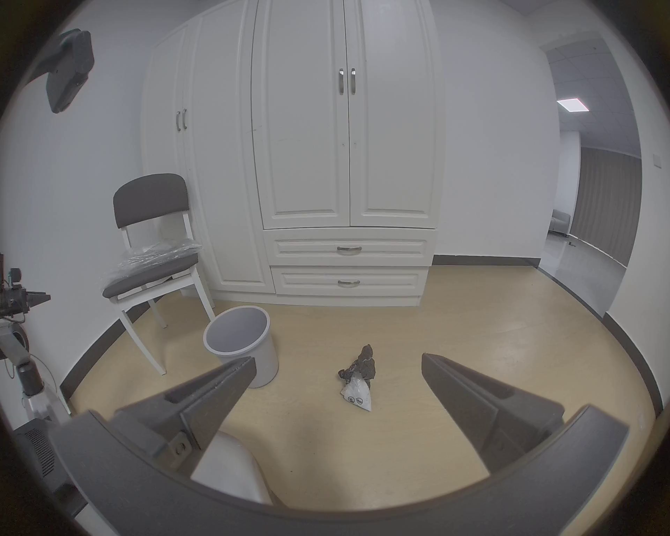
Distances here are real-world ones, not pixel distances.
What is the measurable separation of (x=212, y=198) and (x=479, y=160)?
70.06 inches

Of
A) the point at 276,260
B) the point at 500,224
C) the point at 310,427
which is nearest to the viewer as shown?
the point at 310,427

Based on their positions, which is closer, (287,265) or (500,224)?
(287,265)

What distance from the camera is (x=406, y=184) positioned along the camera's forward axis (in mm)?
671

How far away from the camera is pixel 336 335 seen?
80.3 cm

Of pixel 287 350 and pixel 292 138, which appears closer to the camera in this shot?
pixel 292 138

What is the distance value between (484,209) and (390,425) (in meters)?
1.60

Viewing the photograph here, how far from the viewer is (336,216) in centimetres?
75.7

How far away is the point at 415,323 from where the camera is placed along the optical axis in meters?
0.84

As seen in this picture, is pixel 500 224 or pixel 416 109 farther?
pixel 500 224

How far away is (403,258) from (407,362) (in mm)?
450

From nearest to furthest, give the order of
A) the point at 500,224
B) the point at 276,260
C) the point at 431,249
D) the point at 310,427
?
the point at 310,427, the point at 431,249, the point at 276,260, the point at 500,224

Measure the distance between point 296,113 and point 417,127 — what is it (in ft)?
1.56

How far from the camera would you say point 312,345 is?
0.75m

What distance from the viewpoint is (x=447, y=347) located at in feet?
2.26

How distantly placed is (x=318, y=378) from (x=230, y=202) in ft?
2.77

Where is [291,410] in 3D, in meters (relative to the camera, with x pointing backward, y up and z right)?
(-0.493, -0.467, -0.145)

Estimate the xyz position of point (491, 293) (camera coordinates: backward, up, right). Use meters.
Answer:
(-1.004, -0.171, 1.081)

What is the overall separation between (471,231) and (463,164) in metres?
0.54

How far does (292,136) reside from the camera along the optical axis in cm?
61.3

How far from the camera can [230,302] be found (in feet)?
3.37

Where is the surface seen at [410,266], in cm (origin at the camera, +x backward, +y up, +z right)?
(-82.4, 1.3, 35.8)

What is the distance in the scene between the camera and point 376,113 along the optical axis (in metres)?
0.55
